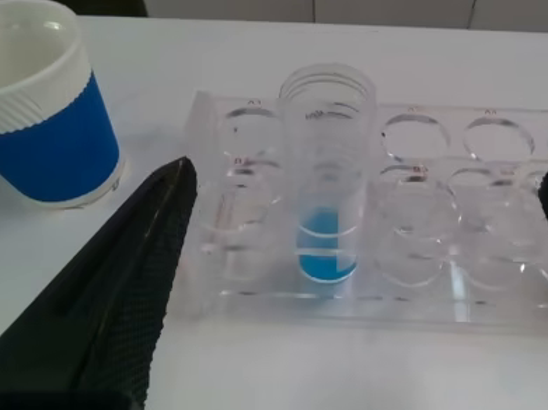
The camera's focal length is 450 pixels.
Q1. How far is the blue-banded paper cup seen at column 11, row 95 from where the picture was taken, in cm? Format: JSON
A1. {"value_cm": 20.2}

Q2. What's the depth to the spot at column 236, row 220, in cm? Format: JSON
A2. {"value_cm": 19.9}

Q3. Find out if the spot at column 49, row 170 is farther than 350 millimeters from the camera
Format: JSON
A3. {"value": false}

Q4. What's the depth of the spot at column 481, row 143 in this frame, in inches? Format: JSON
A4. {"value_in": 10.6}

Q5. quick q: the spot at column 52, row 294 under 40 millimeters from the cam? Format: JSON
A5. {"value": false}

